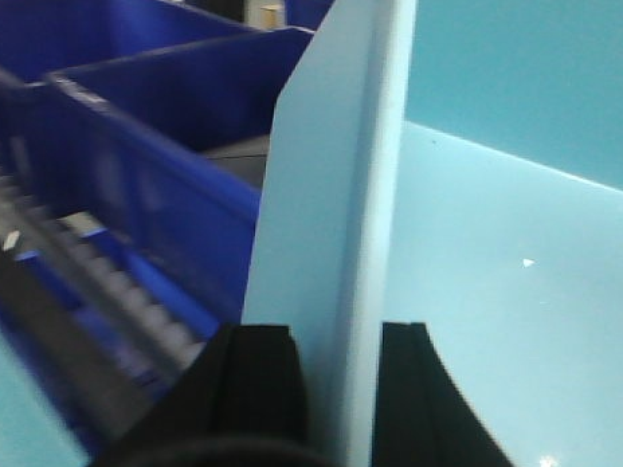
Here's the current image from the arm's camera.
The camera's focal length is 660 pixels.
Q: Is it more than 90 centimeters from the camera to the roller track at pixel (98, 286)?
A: Nope.
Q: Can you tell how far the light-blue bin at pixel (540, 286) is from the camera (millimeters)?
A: 229 millimeters.
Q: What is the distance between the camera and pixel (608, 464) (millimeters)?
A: 208 millimeters.
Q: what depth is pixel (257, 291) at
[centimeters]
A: 19.6 centimeters.
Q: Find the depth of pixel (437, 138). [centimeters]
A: 23.6 centimeters.
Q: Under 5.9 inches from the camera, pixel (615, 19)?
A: Nope.
